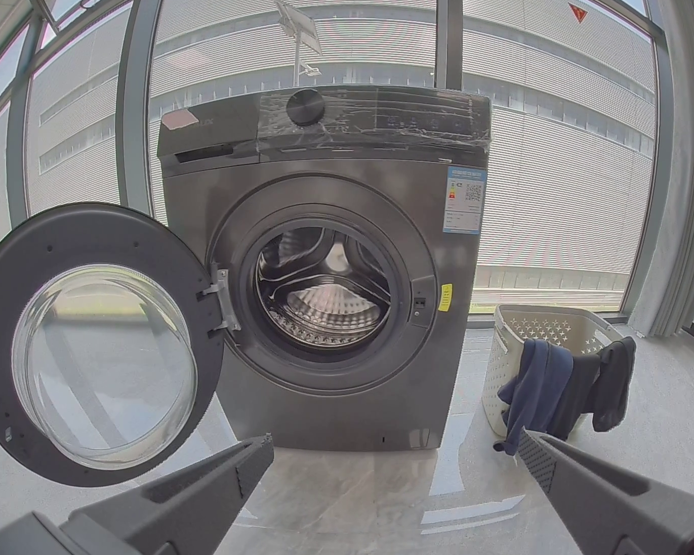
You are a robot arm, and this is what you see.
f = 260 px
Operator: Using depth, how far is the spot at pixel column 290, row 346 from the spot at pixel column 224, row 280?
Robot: 21 centimetres
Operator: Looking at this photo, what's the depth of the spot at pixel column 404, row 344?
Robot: 51 centimetres
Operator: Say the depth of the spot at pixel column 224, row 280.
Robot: 51 centimetres
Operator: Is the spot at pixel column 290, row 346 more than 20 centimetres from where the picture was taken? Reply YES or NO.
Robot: YES
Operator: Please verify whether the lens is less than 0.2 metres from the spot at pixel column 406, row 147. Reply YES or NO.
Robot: NO
